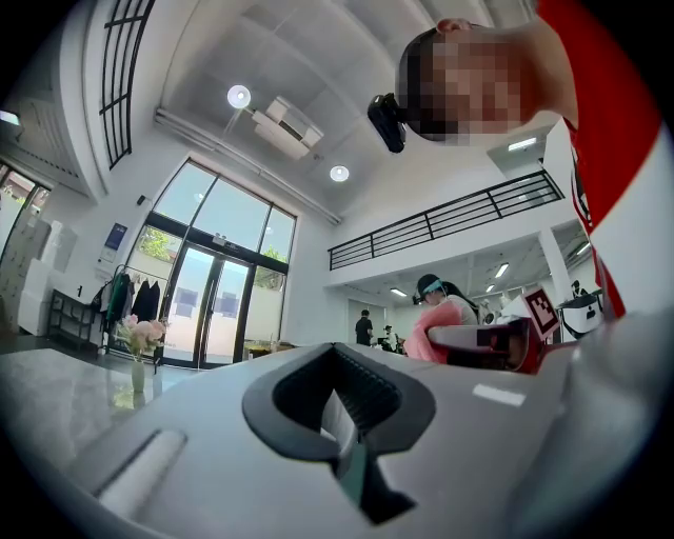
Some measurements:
Quick one: how much further out is pixel [339, 264] than pixel [459, 228]? Tell me briefly.
Answer: About 6.6ft.
Do you think pixel [297, 196] or pixel [251, 301] is closer to the camera? Answer in a sentence.
Answer: Pretty sure it's pixel [251, 301].
Along the viewing direction, how far away is pixel [352, 245]? Tell me briefly.
Answer: 15.2ft.
Need depth of pixel [229, 325] from the camera. Answer in a sentence.
Answer: I'd estimate 9.2ft.
